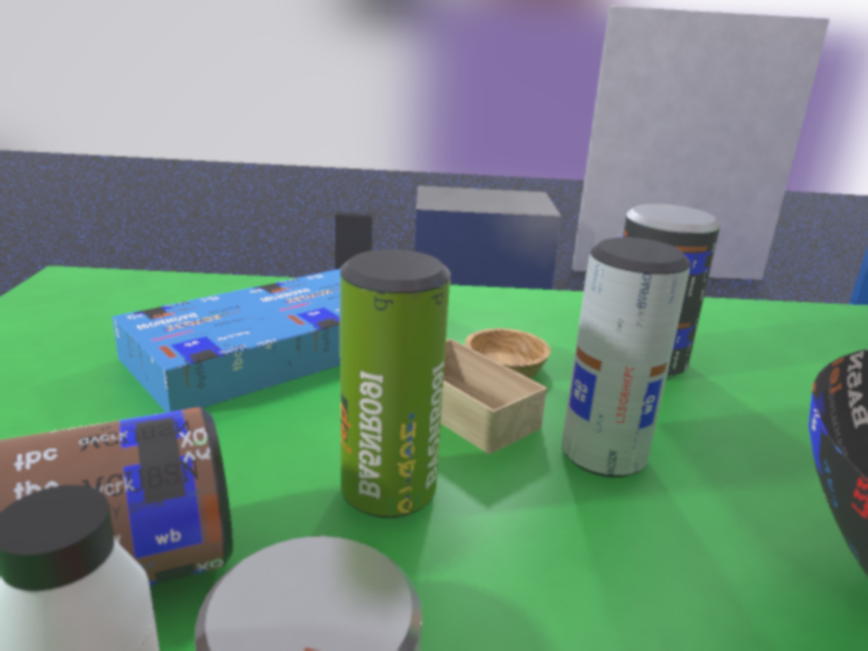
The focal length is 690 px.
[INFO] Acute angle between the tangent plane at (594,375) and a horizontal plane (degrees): 90°
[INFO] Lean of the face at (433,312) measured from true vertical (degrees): 0°
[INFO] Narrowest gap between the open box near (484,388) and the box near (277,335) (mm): 58 mm
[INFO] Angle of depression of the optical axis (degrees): 24°
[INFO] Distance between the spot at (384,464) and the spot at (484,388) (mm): 154 mm
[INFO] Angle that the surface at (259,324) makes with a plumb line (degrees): 90°
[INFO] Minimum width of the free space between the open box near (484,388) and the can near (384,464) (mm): 45 mm
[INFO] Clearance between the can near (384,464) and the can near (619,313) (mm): 85 mm
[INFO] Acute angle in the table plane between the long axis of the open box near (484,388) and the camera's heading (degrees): 43°
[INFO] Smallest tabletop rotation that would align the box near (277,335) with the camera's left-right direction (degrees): 40°
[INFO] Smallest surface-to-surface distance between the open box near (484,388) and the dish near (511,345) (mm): 14 mm
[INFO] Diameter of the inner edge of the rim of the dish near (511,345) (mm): 57 mm
